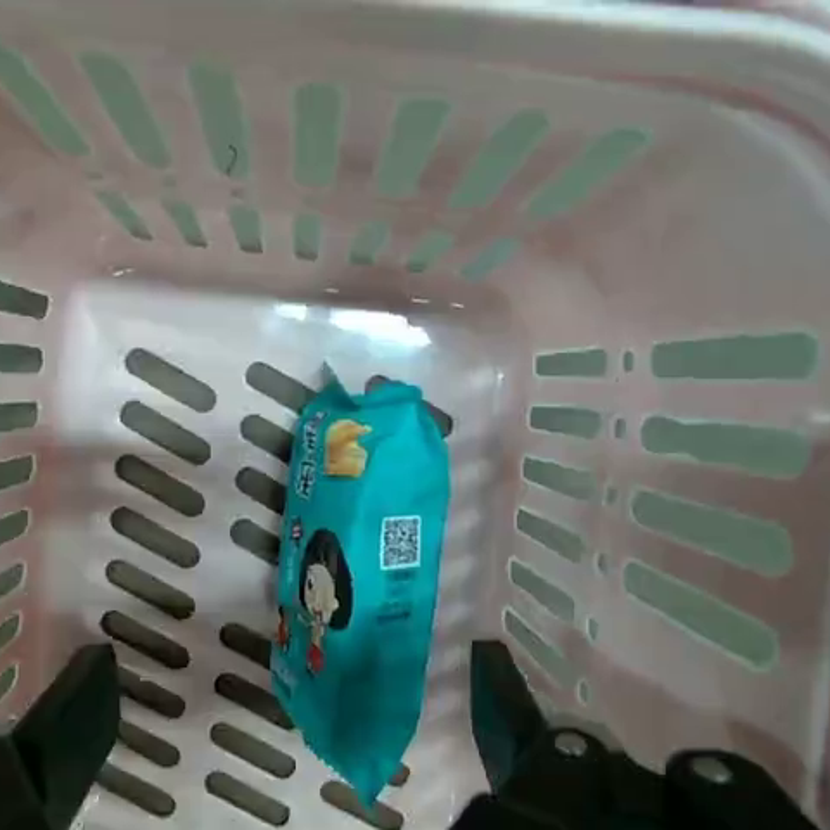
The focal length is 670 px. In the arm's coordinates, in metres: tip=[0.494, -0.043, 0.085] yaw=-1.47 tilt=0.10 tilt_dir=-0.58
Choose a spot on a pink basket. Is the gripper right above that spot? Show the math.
Pink basket: pixel (682, 225)
Where the gripper would land: (298, 593)
Error right in the picture ≈ 0.073 m
Error up in the picture ≈ 0.091 m
Picture right, in the arm's axes = (cos(yaw), sin(yaw)) = (cos(-1.47), sin(-1.47)) = (0.101, -0.995)
Picture up, in the arm's axes = (-sin(yaw), cos(yaw)) = (0.995, 0.101)
Move = error right · picture right + error up · picture up = 0.073 · (0.101, -0.995) + 0.091 · (0.995, 0.101) = (0.098, -0.063) m
Target = tip + move = (0.494, -0.043) + (0.098, -0.063) = (0.592, -0.106) m
Distance to move = √(0.098² + (-0.063)²) = 0.117 m
Lined up (within 0.02 m)? 0.117 ≥ 0.02, so no
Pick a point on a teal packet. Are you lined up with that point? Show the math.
Teal packet: pixel (360, 571)
Where the gripper would land: (298, 593)
Error right in the picture ≈ 0.017 m
Error up in the picture ≈ 0.010 m
Picture right, in the arm's axes = (cos(yaw), sin(yaw)) = (cos(-1.47), sin(-1.47)) = (0.101, -0.995)
Picture up, in the arm's axes = (-sin(yaw), cos(yaw)) = (0.995, 0.101)
Move = error right · picture right + error up · picture up = 0.017 · (0.101, -0.995) + 0.010 · (0.995, 0.101) = (0.012, -0.016) m
Target = tip + move = (0.494, -0.043) + (0.012, -0.016) = (0.506, -0.059) m
Distance to move = √(0.012² + (-0.016)²) = 0.02000 m
Lined up (within 0.02 m)? 0.02000 ≥ 0.02, so no
